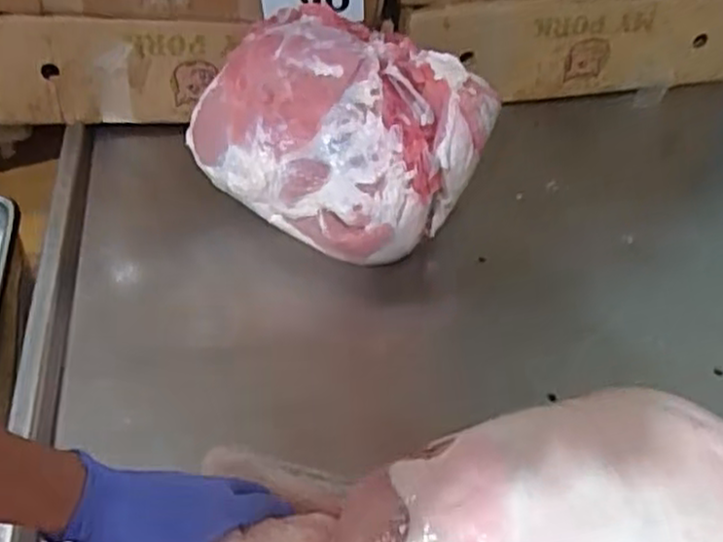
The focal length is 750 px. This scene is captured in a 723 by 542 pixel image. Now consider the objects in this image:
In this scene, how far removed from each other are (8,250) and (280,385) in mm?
498

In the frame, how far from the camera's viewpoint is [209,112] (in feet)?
2.901

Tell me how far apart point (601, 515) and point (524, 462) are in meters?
0.056

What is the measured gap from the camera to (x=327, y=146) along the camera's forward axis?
825 mm

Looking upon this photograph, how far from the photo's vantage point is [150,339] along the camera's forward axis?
117.9 centimetres

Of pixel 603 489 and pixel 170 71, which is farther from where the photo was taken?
pixel 170 71

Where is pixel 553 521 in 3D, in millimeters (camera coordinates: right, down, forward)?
(114, 149, 466)

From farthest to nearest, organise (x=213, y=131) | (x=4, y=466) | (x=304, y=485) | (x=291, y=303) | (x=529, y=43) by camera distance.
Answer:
(x=529, y=43), (x=291, y=303), (x=213, y=131), (x=304, y=485), (x=4, y=466)

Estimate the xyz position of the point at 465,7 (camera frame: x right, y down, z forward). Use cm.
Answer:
(14.8, -37.8, 105.8)

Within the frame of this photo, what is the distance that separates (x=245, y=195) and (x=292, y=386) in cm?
45.9

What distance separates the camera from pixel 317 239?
86.8 cm

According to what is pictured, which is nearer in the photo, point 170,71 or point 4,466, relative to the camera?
point 4,466

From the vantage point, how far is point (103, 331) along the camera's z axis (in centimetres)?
119.1

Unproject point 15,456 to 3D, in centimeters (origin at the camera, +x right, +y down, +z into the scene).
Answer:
(-21.4, 11.4, 46.8)

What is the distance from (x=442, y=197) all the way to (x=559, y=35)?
1.415 feet

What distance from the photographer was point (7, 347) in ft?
4.150

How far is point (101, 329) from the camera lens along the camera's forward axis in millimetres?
1190

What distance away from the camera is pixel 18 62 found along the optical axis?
3.222 feet

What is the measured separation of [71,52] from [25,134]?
122.1 centimetres

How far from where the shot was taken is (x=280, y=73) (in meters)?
0.851

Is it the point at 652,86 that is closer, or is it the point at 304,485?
the point at 304,485

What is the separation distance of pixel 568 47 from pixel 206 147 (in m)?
0.593

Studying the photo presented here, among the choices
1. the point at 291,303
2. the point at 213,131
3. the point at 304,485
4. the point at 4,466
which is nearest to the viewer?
the point at 4,466
